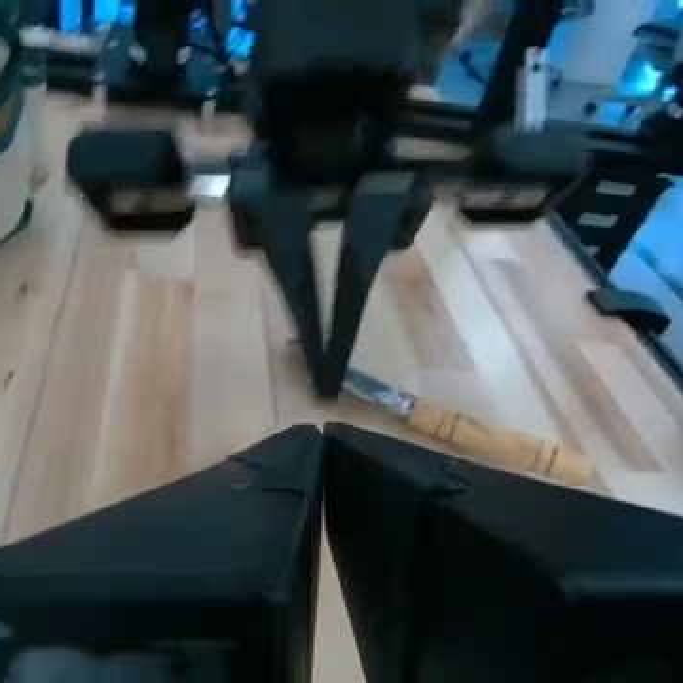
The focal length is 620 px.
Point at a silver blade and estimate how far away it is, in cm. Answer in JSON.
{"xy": [365, 387], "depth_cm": 34.2}
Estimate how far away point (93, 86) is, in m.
0.596
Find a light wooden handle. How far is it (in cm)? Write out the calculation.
Position in the image: (520, 452)
Endpoints: (409, 415), (591, 476)
Apparent size = sqrt((591 - 409)^2 + (476 - 415)^2) = 192 px
Physical size: about 9.2 cm
Distance from the camera = focal length * physical size / apparent size = 620 * 9.2 / 192 = 29.7 cm
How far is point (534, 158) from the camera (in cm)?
21.1
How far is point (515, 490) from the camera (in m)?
0.066
